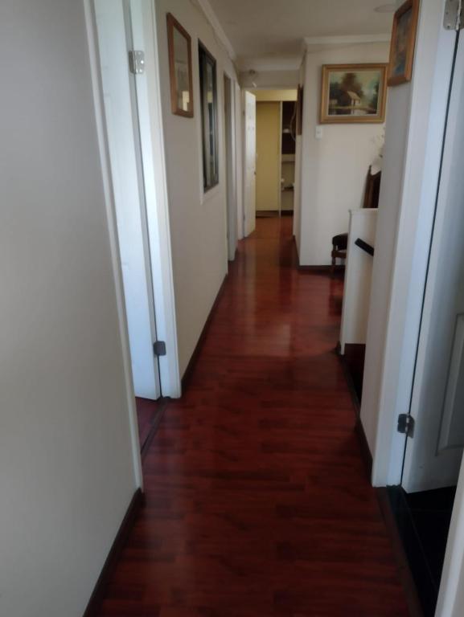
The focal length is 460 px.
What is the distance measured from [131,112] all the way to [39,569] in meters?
1.82

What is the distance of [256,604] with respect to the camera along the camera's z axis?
4.74ft

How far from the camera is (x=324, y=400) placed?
2.57 metres

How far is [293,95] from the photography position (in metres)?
8.00

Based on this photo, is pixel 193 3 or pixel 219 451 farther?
pixel 193 3

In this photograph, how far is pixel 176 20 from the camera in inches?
93.3

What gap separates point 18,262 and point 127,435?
0.93 meters

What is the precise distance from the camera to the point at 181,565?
1580 mm

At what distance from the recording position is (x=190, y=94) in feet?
8.95

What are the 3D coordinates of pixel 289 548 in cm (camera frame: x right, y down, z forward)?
(21, 86, 163)

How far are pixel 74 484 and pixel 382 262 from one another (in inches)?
53.8

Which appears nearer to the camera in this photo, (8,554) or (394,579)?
(8,554)

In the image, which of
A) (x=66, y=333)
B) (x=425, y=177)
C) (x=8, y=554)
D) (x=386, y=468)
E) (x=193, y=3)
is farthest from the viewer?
(x=193, y=3)

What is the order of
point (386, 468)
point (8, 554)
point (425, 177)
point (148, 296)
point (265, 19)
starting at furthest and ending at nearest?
point (265, 19) → point (148, 296) → point (386, 468) → point (425, 177) → point (8, 554)

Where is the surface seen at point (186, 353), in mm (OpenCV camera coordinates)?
(-280, 278, 2791)

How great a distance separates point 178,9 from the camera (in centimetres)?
243

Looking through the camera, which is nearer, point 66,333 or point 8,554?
point 8,554

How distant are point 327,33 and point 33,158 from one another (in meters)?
4.09

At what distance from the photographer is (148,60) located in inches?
80.0

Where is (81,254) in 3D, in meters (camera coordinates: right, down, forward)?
(-0.43, -0.15, 1.30)

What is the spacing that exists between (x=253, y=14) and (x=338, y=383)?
9.58 feet

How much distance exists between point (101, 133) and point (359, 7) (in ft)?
9.86

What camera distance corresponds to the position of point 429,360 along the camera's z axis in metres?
1.66
